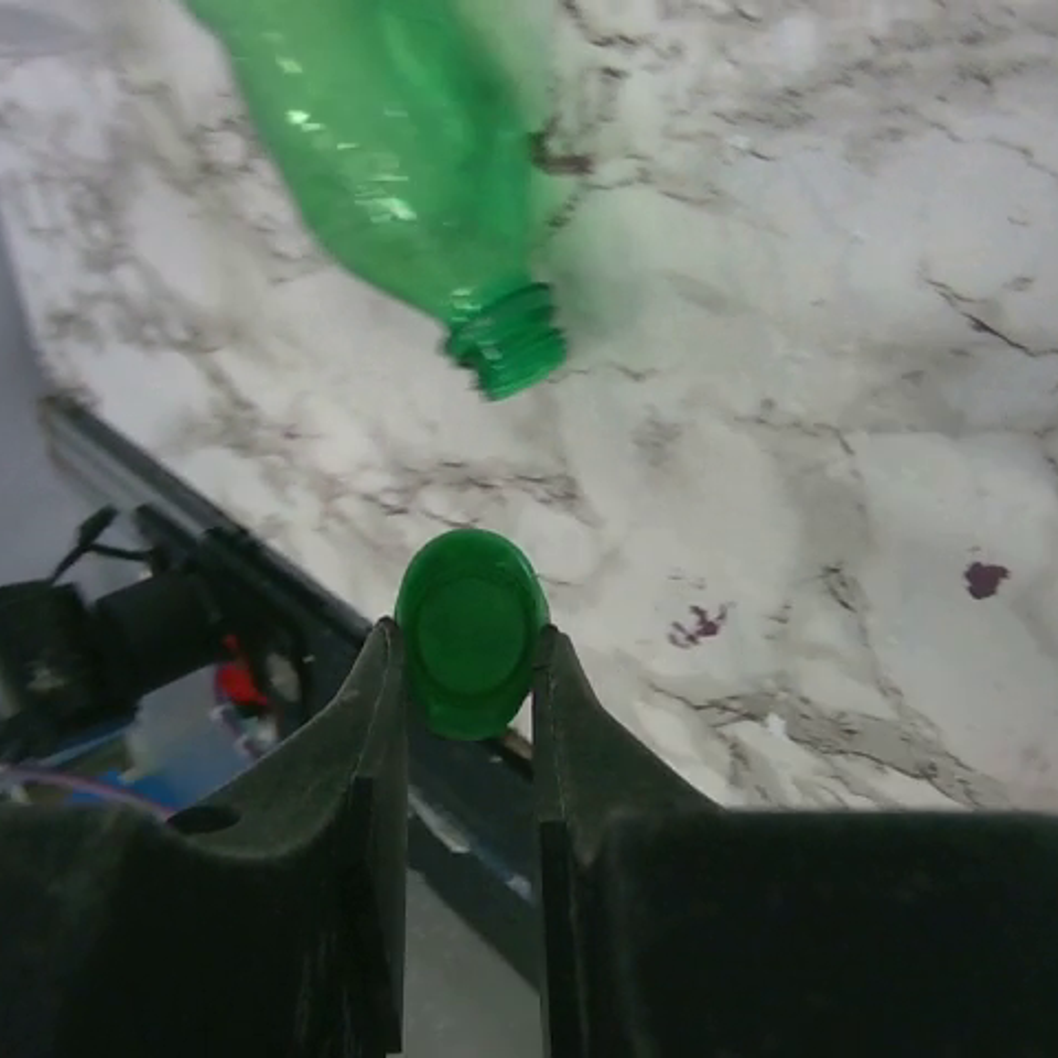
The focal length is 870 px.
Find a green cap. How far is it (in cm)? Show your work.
Position in the image: (472, 607)
Edges: (472, 530), (472, 739)
Apparent size = 739 - 530 = 209 px
Actual size ≈ 3.5 cm
Depth = focal length · actual size / apparent size = 870 · 3.5 / 209 = 14.6 cm
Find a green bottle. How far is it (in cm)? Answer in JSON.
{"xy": [393, 133], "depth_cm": 20.3}
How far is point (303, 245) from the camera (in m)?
0.326
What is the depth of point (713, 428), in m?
0.218
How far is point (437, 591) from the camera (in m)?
0.145
